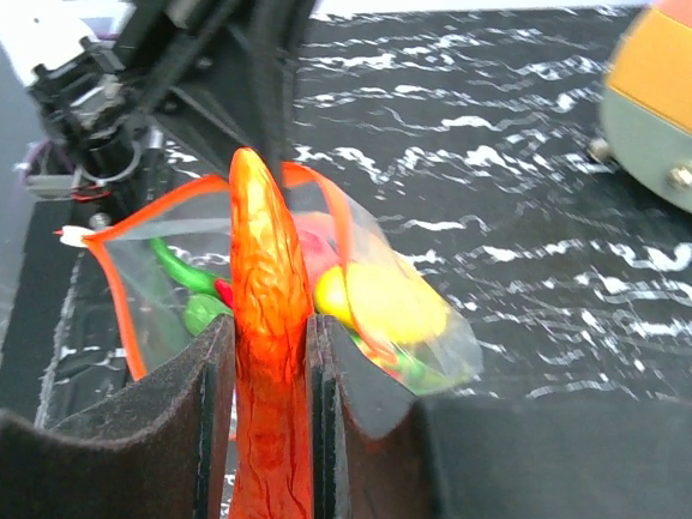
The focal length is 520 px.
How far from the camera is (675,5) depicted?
1.429 feet

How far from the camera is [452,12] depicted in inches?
28.12

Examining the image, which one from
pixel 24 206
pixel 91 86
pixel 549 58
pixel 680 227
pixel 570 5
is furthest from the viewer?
pixel 570 5

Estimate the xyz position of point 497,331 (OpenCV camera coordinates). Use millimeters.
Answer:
(136, 66, 486)

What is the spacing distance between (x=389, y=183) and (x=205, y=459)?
49.7 cm

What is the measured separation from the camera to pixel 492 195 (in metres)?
0.563

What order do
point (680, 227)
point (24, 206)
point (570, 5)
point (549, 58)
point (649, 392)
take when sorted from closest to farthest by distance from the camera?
point (649, 392)
point (24, 206)
point (680, 227)
point (549, 58)
point (570, 5)

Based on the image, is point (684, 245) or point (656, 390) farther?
point (684, 245)

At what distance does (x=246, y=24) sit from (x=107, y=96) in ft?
0.981

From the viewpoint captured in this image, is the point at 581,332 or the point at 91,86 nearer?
the point at 91,86

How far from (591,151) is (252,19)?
49.3 centimetres

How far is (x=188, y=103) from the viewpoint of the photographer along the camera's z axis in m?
0.237

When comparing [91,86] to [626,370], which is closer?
[91,86]

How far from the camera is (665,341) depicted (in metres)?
0.493

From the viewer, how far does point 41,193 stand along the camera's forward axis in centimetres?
52.7

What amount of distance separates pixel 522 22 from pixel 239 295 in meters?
0.709

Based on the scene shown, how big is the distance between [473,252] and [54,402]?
1.346 ft

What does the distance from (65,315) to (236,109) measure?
1.106 ft

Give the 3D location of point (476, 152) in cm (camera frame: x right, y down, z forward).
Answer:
(14.3, -11.8, 59.1)

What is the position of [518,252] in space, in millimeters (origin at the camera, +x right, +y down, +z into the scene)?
(169, -7, 530)

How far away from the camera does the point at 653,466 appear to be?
0.109 feet

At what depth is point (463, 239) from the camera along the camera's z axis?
53.4cm

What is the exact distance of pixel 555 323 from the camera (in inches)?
19.45
